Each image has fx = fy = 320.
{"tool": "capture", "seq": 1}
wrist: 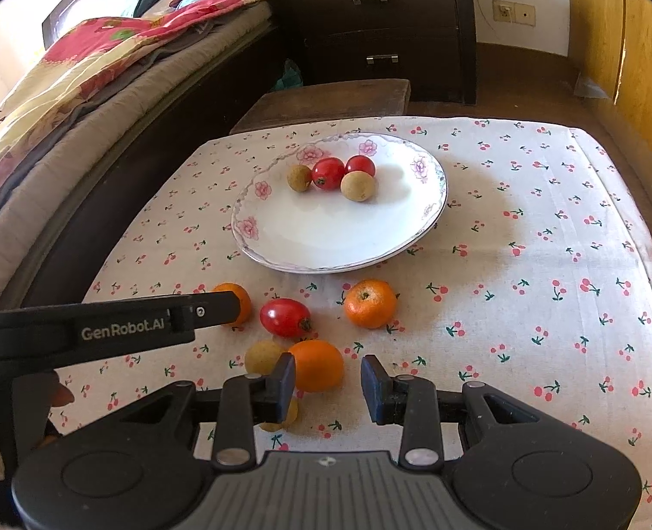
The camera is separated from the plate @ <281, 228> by 29 centimetres.
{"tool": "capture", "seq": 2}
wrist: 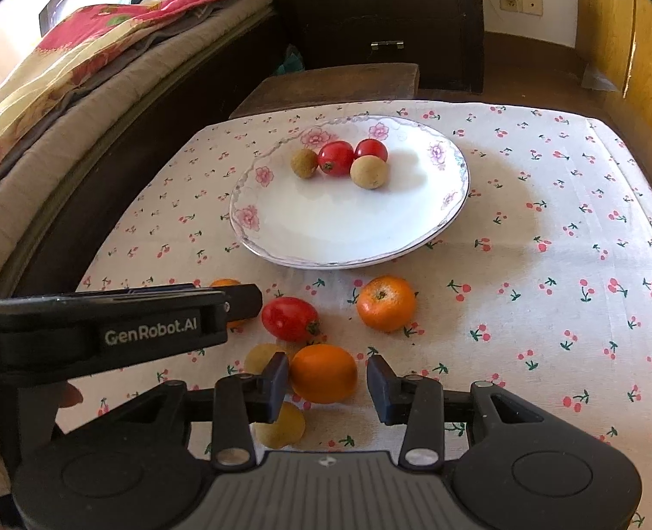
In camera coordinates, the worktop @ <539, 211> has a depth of 21 centimetres.
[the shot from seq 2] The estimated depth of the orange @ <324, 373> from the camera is 13 centimetres.
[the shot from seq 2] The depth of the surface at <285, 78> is 50 centimetres.
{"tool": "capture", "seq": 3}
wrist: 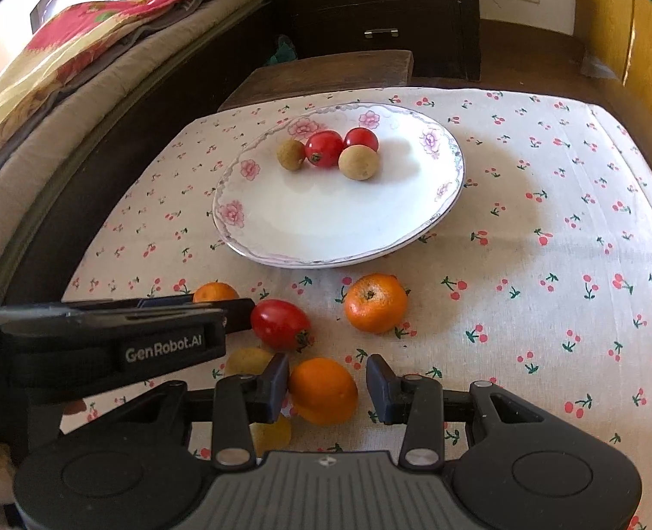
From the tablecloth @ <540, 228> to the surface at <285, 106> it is 32 centimetres.
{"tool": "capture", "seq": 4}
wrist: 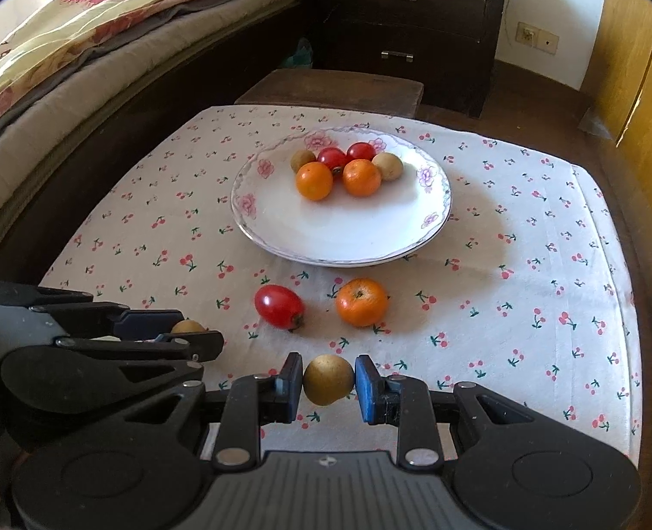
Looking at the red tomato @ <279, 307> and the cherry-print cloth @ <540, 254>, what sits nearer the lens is the red tomato.
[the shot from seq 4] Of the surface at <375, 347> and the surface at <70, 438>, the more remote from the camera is the surface at <375, 347>.
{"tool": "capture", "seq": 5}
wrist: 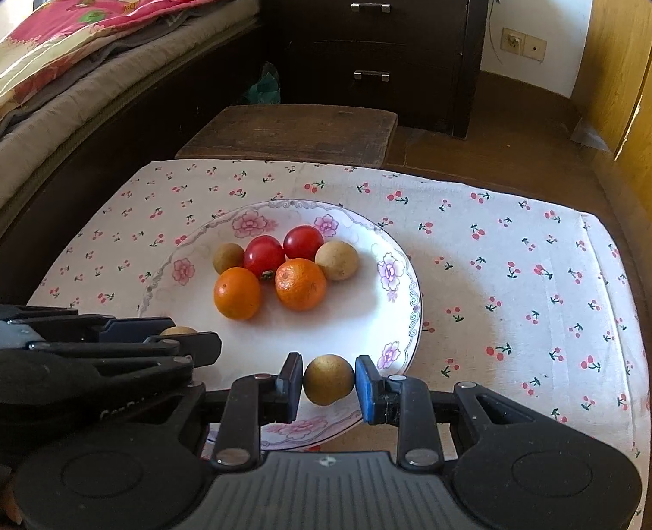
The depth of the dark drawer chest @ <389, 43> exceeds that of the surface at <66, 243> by 34 centimetres.
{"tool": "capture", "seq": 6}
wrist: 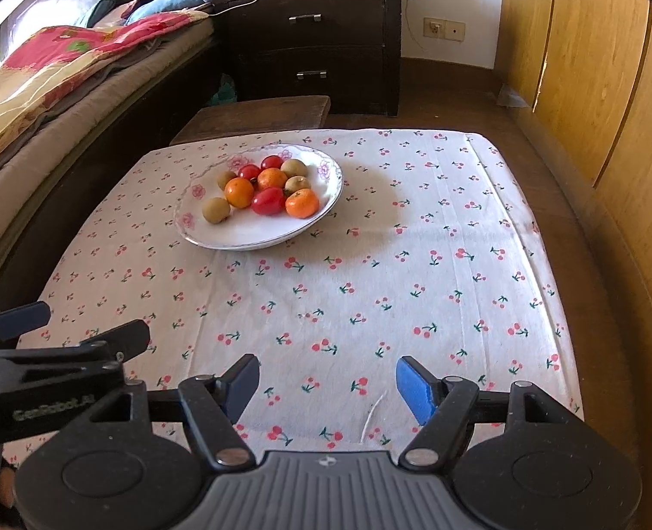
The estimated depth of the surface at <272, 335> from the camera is 26 centimetres.
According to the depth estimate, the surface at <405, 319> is 25 centimetres from the camera.
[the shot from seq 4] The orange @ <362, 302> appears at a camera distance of 21 centimetres.
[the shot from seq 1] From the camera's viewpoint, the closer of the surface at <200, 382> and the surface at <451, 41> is the surface at <200, 382>.
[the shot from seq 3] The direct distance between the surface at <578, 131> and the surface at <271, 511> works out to 37 centimetres.
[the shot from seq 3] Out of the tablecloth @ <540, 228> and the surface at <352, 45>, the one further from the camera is the surface at <352, 45>.
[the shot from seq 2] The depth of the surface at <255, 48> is 65 centimetres.
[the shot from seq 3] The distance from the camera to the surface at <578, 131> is 23 centimetres.
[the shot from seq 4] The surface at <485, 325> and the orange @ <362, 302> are 10 centimetres apart.
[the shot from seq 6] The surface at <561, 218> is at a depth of 68 centimetres.
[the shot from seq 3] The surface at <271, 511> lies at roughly 4 centimetres from the camera.
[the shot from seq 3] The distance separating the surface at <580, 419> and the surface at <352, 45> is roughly 98 centimetres.
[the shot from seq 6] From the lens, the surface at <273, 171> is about 35 centimetres away.
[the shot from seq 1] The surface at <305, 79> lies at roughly 91 centimetres from the camera.
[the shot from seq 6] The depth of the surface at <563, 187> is 72 centimetres.
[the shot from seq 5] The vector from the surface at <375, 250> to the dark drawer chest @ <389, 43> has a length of 72 centimetres.
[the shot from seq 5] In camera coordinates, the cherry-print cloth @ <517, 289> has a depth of 22 centimetres.
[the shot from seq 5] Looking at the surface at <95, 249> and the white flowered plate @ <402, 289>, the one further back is the surface at <95, 249>.
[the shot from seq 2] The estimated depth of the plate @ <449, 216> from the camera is 19 centimetres.
